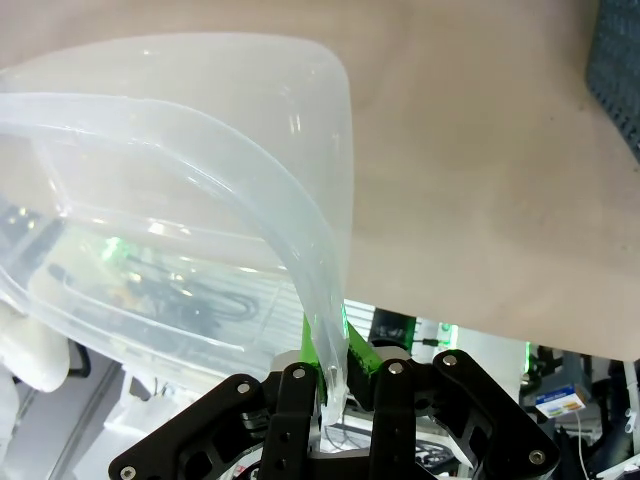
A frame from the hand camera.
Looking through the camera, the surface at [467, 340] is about 53.1 centimetres away.
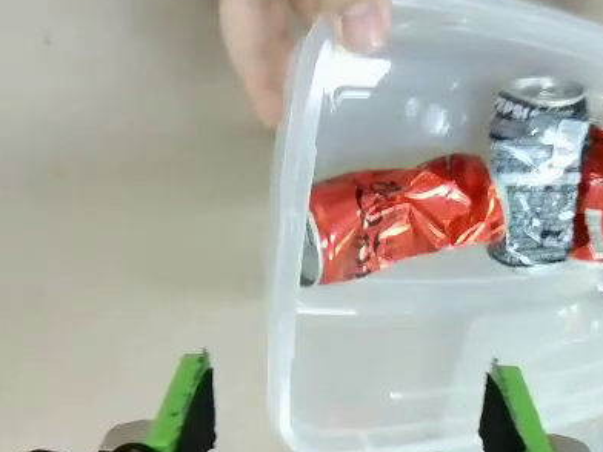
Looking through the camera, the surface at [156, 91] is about 37.6 centimetres away.
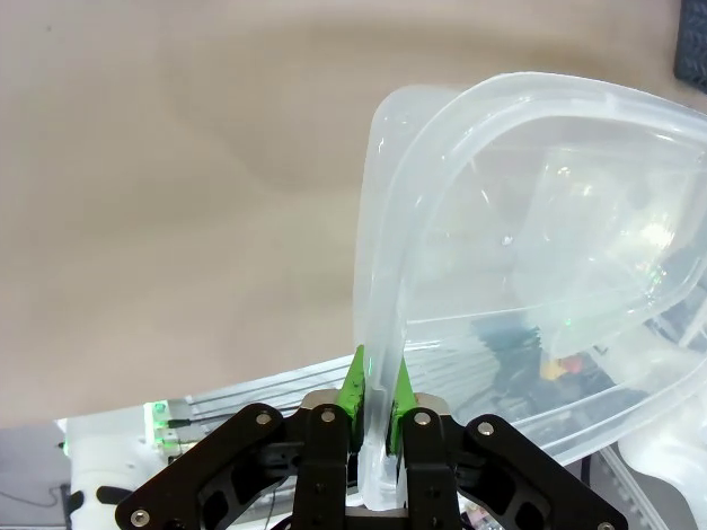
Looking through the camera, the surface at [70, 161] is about 21.2 centimetres away.
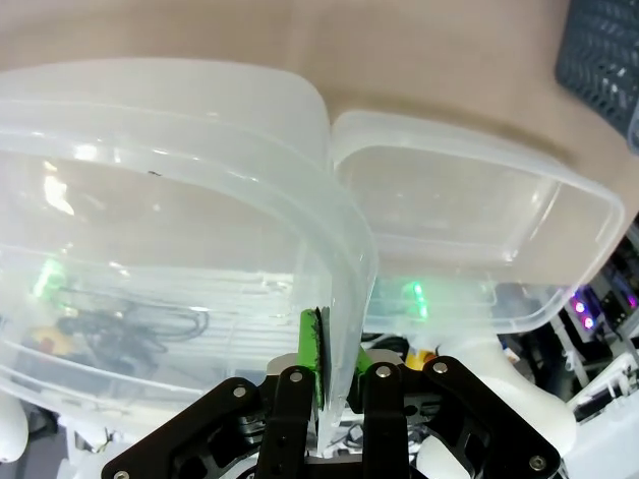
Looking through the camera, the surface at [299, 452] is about 7.9 centimetres away.
